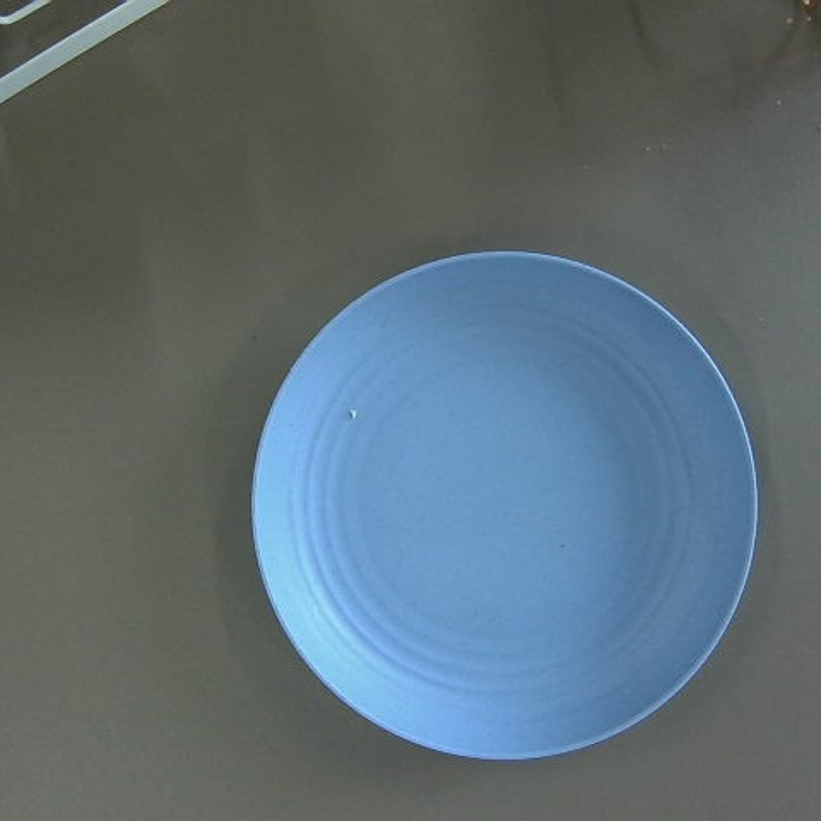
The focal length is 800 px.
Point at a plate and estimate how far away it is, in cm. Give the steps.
Position in the image: (505, 503)
Edges: (252, 505), (758, 505)
Apparent size = 758 - 252 = 506 px
Physical size: about 22.9 cm
Distance from the camera = focal length * physical size / apparent size = 800 * 22.9 / 506 = 36.2 cm
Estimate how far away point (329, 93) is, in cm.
38.6
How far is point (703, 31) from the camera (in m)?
0.387
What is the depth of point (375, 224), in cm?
38.5
